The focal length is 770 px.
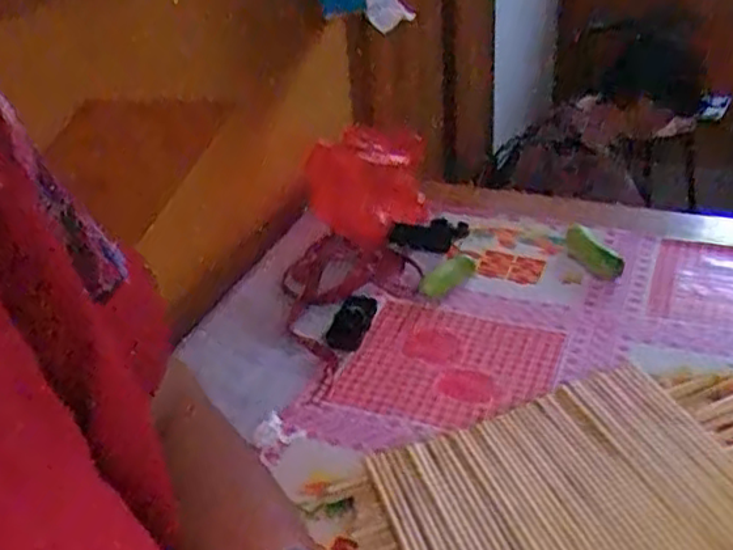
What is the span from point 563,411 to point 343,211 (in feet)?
1.743

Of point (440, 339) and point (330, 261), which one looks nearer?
point (440, 339)

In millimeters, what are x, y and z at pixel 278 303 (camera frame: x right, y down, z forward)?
(-135, 43, 1182)

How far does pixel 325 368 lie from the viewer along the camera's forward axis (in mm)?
1064

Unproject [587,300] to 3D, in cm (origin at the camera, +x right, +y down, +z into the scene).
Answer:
(31.4, 3.6, 110.3)

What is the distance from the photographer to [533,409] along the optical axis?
0.941 meters

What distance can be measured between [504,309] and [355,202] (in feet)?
1.036

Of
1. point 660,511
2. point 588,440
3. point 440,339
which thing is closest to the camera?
point 660,511

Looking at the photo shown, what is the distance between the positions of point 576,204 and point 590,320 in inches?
14.03

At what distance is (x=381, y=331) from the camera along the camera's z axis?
3.786 ft

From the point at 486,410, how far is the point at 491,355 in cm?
10.8

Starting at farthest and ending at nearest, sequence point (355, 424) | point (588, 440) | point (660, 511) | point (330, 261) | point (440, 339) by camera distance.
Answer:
1. point (330, 261)
2. point (440, 339)
3. point (355, 424)
4. point (588, 440)
5. point (660, 511)

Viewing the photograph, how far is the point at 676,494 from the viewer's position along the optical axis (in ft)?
2.630

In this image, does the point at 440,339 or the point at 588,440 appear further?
the point at 440,339

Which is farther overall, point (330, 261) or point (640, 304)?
point (330, 261)

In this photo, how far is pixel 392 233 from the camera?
4.184ft

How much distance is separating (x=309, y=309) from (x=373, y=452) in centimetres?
28.3

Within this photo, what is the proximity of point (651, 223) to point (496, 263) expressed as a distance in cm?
24.4

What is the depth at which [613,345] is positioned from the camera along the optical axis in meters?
1.061

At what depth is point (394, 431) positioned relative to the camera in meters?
0.953

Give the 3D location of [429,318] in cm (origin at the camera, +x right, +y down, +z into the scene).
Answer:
(9.5, 6.6, 115.9)

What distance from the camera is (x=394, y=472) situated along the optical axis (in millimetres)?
900

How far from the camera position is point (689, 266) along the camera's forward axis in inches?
44.24
